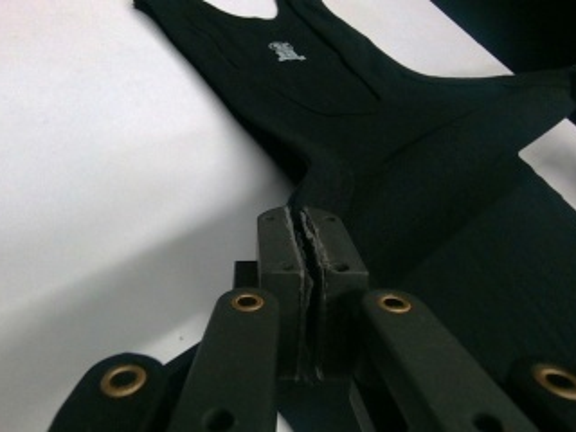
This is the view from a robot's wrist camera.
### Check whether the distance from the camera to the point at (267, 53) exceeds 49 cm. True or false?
false

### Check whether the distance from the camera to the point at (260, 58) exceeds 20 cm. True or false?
true

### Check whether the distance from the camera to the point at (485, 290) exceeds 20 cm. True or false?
true

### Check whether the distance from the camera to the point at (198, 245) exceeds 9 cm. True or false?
true

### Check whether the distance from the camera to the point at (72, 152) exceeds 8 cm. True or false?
true

